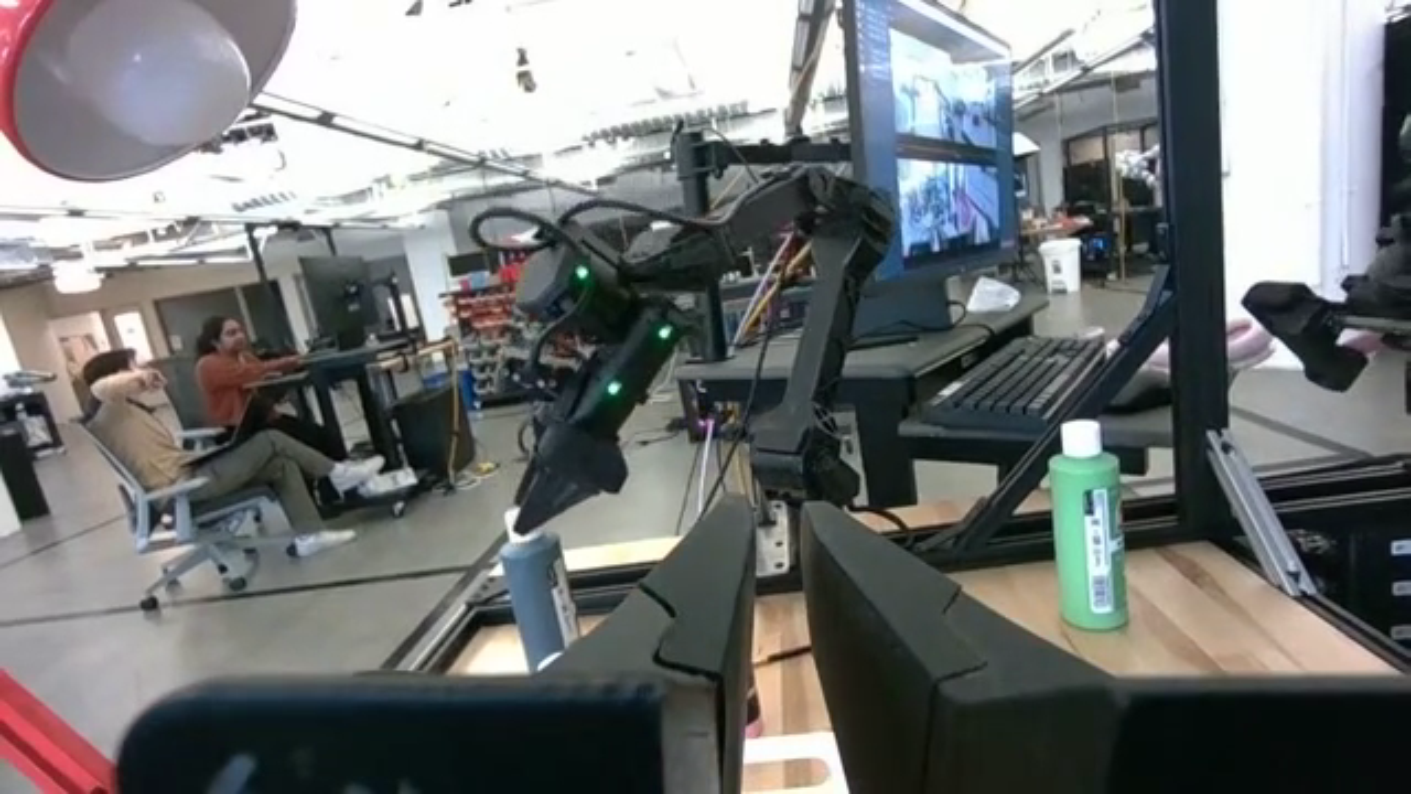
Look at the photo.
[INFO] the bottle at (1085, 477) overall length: 16.5 cm
